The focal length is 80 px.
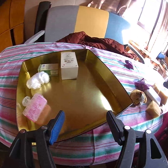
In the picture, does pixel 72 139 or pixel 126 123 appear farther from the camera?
pixel 126 123

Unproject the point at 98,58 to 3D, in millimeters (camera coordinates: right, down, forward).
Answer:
(52, -91, 275)

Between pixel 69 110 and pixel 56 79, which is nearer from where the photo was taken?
pixel 69 110

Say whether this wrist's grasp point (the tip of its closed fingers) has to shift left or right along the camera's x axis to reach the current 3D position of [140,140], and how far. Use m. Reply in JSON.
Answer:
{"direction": "right", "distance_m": 0.058}

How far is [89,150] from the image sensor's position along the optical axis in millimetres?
134

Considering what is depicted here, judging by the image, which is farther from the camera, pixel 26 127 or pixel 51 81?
pixel 51 81

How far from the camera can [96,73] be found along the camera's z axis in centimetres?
30.0

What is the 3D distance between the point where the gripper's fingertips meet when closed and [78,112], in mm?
76

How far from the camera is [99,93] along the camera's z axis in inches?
9.65

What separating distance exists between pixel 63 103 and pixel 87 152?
0.141 metres

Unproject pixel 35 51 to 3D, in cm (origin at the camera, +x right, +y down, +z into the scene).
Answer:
(-27.2, -19.1, 35.8)

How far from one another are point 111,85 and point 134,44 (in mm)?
1217

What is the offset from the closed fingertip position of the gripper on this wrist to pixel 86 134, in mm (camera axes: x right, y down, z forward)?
(4, 71, 30)

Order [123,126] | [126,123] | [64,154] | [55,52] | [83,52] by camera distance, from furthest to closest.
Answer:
[83,52], [55,52], [126,123], [64,154], [123,126]

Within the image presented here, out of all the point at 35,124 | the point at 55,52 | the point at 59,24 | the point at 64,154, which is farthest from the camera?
the point at 59,24

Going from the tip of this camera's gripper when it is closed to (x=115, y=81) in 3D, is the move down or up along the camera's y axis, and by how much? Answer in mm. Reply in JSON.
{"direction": "up", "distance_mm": 53}

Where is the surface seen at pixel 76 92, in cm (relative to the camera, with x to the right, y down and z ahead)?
(-2.1, 2.6, 23.2)

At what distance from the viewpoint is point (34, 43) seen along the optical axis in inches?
16.47

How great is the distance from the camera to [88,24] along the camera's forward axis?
749mm

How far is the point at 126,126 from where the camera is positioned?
7.0 centimetres

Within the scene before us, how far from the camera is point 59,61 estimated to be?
301 mm

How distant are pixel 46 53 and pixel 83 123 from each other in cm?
35.8

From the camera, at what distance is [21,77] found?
193mm

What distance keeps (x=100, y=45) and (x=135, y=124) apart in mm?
555

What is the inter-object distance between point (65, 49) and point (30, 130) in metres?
0.390

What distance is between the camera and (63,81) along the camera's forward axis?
0.825 ft

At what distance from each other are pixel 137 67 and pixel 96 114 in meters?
0.460
